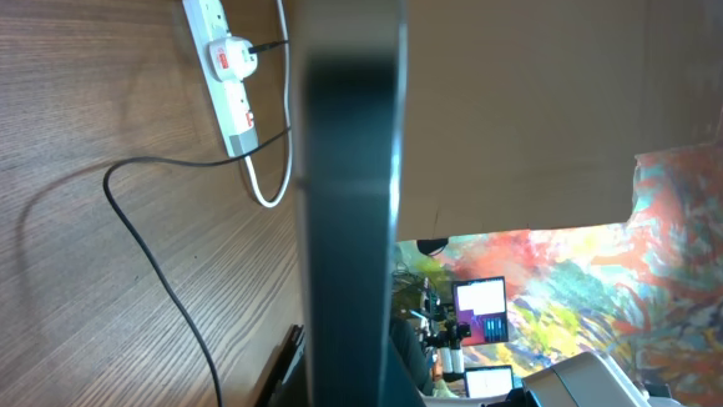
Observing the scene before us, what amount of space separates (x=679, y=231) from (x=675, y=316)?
57.9 cm

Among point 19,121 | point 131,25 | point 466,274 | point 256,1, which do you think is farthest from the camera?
point 466,274

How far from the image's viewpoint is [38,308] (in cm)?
28.7

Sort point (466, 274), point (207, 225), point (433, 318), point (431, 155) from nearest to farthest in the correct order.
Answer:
point (207, 225), point (431, 155), point (433, 318), point (466, 274)

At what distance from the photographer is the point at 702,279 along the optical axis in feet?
8.050

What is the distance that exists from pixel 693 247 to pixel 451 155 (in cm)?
233.1

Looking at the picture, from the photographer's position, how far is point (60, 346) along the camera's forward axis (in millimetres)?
301

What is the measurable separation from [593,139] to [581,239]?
6.089 feet

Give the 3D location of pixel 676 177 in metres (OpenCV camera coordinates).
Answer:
(1.775, -0.144, 2.301)

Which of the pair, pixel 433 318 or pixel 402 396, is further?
pixel 433 318

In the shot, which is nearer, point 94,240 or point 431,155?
point 94,240

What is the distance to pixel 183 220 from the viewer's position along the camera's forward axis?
0.450 m

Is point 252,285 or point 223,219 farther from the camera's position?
point 252,285

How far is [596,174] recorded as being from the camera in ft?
2.951

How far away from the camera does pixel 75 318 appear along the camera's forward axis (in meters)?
0.314

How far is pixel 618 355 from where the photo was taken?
2690 mm

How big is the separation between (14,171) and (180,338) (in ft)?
0.751

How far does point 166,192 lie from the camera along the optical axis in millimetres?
427

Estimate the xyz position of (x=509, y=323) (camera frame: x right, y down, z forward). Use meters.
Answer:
(0.996, 0.814, 2.734)

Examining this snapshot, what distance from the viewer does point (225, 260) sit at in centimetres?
52.0

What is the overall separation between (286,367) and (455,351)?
1.735 meters

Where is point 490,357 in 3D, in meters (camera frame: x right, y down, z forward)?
(0.901, 1.079, 2.826)

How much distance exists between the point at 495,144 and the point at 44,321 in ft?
2.740
